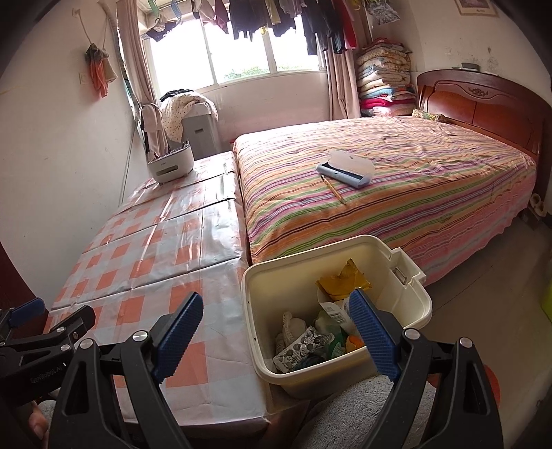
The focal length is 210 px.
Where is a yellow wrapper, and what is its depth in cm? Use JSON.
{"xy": [341, 280], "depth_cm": 31.1}
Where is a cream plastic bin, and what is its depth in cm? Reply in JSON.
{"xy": [410, 300], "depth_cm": 23.1}
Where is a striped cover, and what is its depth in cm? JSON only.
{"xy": [396, 193], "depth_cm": 41.7}
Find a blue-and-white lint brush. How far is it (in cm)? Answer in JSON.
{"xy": [345, 169], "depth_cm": 48.8}
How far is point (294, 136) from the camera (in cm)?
105.9
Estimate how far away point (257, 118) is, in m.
2.48
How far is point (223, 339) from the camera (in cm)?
22.0
